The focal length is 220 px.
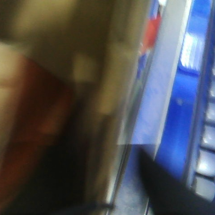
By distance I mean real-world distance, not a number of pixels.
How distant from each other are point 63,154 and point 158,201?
1.57 inches

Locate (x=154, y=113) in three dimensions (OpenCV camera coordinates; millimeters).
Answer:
(56, 7, 266)

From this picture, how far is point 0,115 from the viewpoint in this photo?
0.135m

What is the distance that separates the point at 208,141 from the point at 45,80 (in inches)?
8.38

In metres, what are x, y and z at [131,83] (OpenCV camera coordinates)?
(0.013, -0.013, 0.119)

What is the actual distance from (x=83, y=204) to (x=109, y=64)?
113mm

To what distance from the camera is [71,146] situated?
3.96 inches

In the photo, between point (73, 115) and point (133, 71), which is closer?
point (133, 71)

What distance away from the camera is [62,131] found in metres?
0.149

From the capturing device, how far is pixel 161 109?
276 millimetres

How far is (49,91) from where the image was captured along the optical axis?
6.19 inches

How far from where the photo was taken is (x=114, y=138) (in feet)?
0.380

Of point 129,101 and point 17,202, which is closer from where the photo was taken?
point 17,202

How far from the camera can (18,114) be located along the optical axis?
14.3cm

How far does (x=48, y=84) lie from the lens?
6.24 inches

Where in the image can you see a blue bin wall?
(175, 112)

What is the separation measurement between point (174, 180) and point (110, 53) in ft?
0.381
